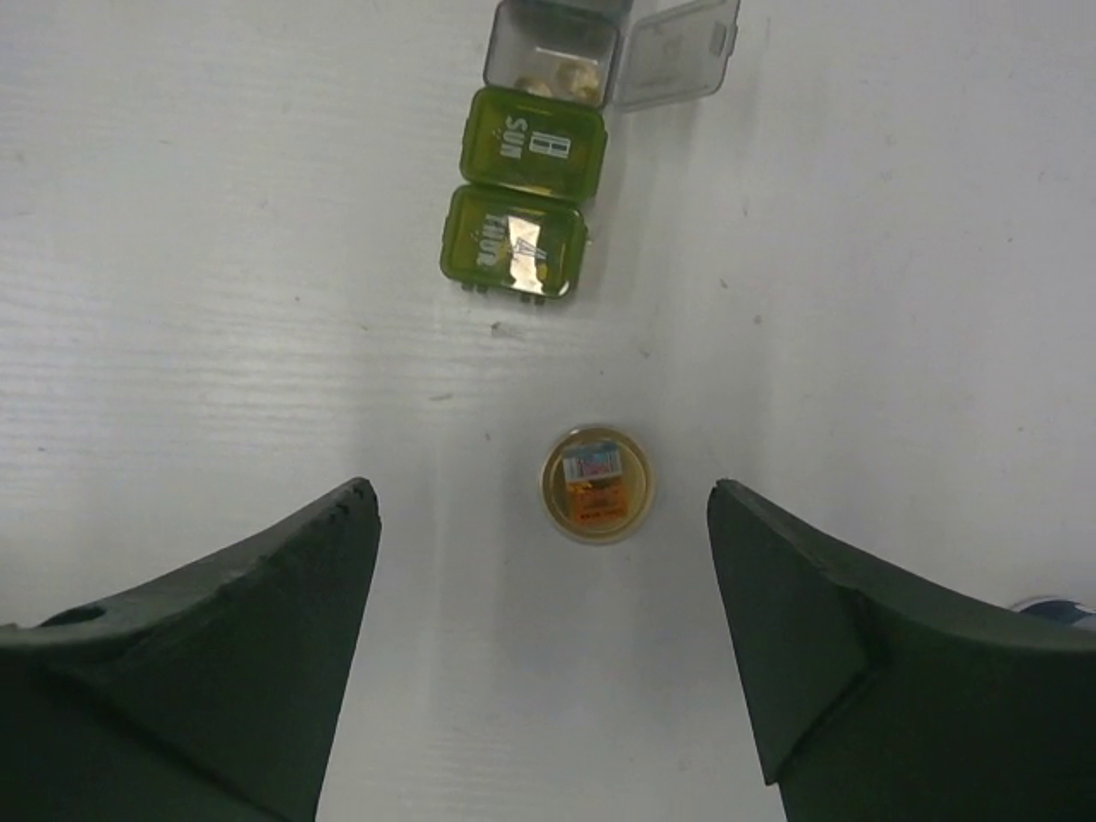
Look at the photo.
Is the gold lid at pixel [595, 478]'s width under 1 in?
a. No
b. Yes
a
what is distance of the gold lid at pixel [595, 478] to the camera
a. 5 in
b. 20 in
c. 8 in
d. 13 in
c
